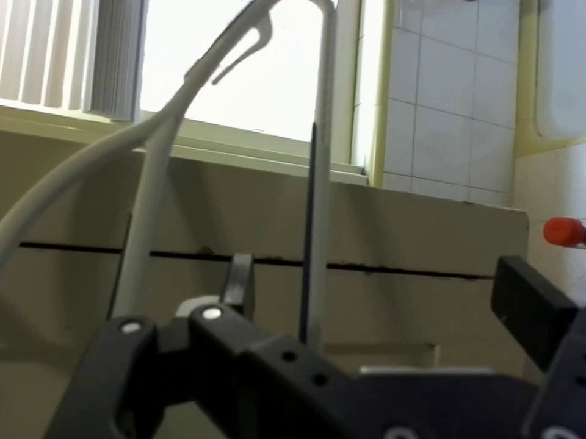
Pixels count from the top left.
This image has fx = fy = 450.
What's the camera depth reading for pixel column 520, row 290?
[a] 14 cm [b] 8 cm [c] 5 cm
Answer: a
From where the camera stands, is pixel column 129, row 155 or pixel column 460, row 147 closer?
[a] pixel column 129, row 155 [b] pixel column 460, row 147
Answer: a
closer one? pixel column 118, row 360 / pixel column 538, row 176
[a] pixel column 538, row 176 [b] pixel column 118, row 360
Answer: b
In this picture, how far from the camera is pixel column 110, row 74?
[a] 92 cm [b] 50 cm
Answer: b
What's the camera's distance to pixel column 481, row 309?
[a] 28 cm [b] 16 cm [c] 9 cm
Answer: a
